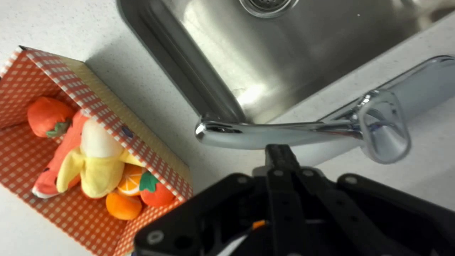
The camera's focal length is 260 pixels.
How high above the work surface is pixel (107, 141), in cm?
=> 8.6 cm
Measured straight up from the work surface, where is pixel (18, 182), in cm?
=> 8.8 cm
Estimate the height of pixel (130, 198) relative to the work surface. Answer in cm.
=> 5.3 cm
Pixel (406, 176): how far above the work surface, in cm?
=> 0.0 cm
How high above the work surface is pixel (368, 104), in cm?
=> 3.1 cm
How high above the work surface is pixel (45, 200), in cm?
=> 8.7 cm
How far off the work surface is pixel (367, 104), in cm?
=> 3.0 cm
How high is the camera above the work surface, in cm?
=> 36.1 cm
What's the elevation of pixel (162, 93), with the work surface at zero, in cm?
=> 0.0 cm
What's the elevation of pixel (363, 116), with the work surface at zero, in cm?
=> 4.1 cm
